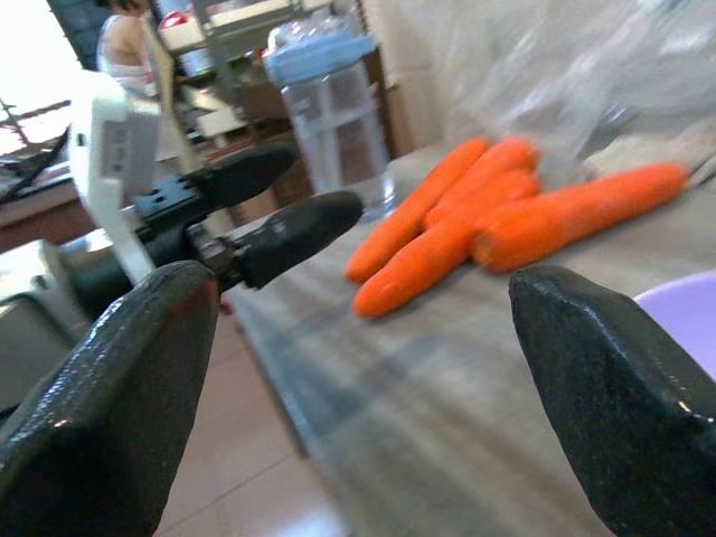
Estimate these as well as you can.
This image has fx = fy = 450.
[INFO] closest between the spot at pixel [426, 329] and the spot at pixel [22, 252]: The spot at pixel [22, 252].
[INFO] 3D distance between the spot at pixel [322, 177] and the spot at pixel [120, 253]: 272 millimeters.
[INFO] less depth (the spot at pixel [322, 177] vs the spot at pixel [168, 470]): The spot at pixel [168, 470].
